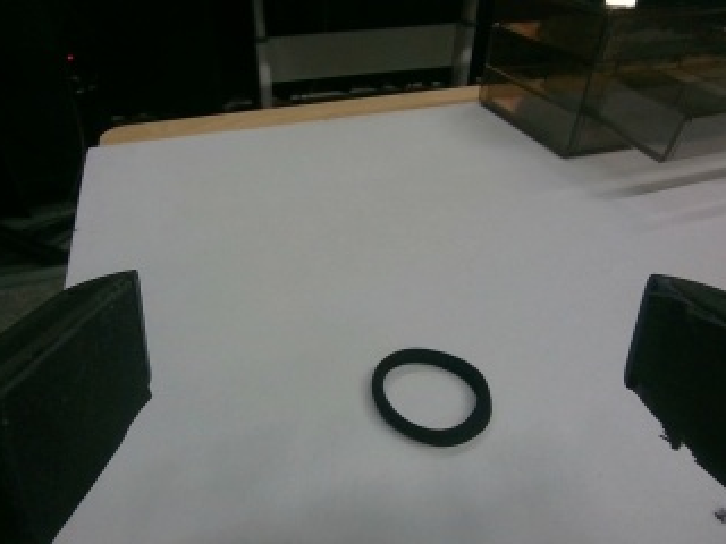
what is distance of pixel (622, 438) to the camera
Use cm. 20.0 cm
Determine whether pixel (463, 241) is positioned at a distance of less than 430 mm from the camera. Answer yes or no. yes
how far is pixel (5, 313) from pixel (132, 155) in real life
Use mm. 1072 mm
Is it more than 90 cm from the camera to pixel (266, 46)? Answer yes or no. yes
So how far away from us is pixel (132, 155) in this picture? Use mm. 397 mm
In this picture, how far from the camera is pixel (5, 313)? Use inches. 46.5 in
